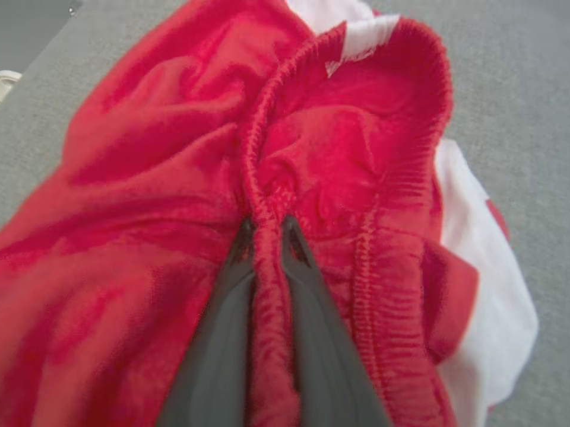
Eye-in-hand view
The distance from the camera to point (33, 117) is 5 in.
From the look of it, point (556, 316) is 4 in from the camera.
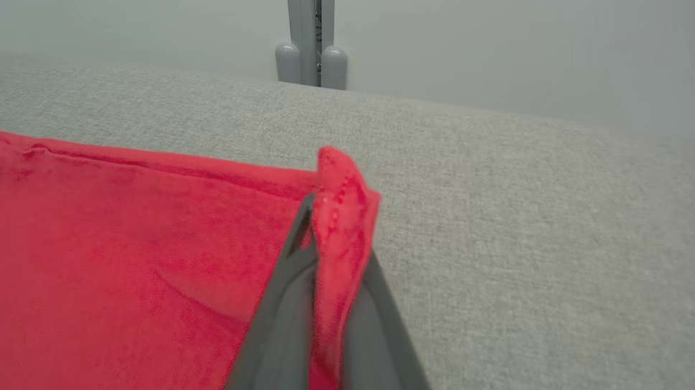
The distance from the camera to the grey post seen at (308, 8) is 18 in.
From the look of it, point (640, 191) is 8 in from the camera.
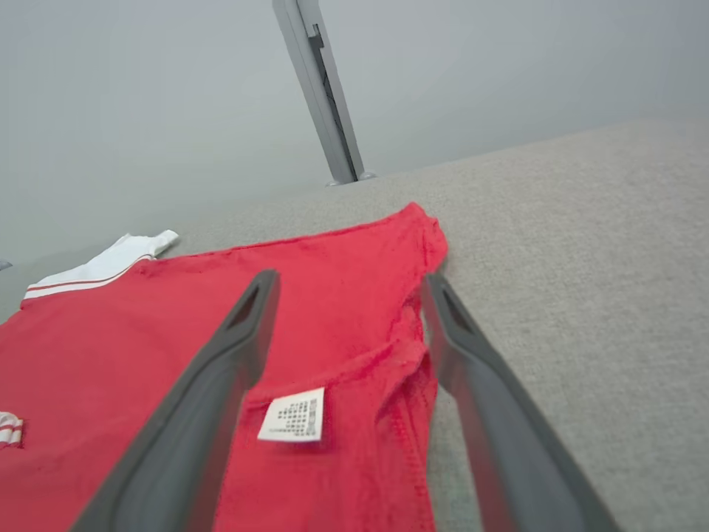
The distance from the camera to the garment seen at (127, 347) is 10 in.
From the look of it, the label seen at (293, 415) is 6 in from the camera.
